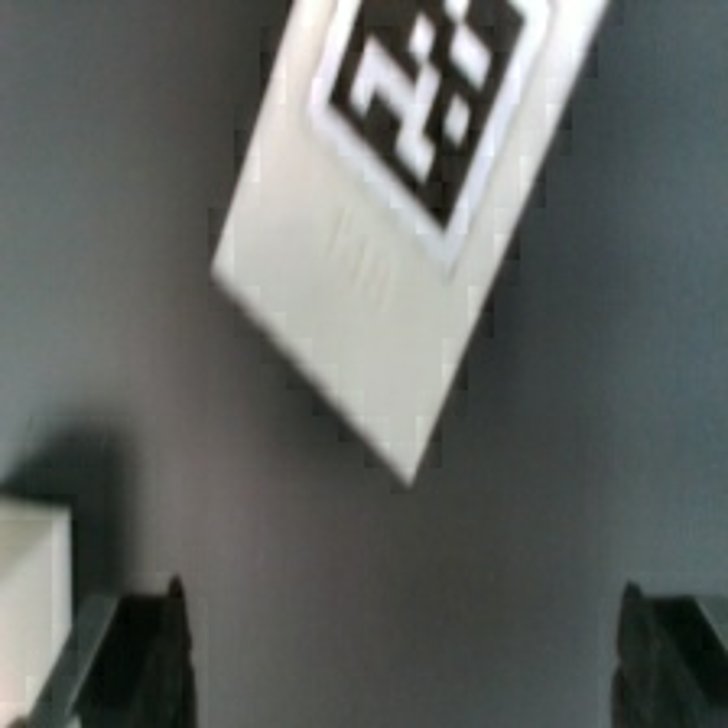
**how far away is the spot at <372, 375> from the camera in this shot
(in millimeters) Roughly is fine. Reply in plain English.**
Close to 76 millimetres.

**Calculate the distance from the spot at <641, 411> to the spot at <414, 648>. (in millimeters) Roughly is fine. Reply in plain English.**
Around 58 millimetres.

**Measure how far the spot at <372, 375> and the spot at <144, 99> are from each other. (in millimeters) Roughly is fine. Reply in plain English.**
About 65 millimetres.

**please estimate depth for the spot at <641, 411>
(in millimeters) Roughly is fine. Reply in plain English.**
About 110 millimetres.

